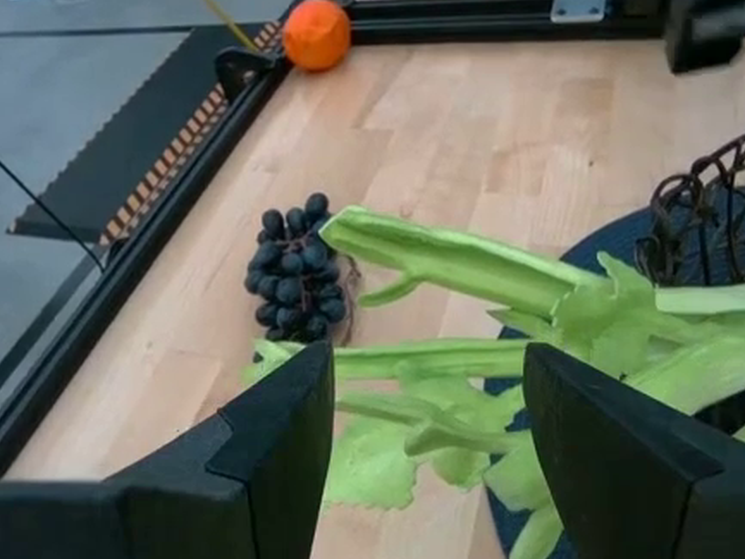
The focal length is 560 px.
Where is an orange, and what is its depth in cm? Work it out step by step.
Location: (315, 26)
Edge pixels: (283, 35), (350, 35)
Apparent size = 350 − 283 = 67 px
Real size ≈ 7.1 cm
Distance from the camera = focal length × real size ÷ apparent size = 560 × 7.1 ÷ 67 = 59.3 cm
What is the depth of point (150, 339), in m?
0.409
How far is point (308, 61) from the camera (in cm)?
59.3
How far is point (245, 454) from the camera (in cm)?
6.4
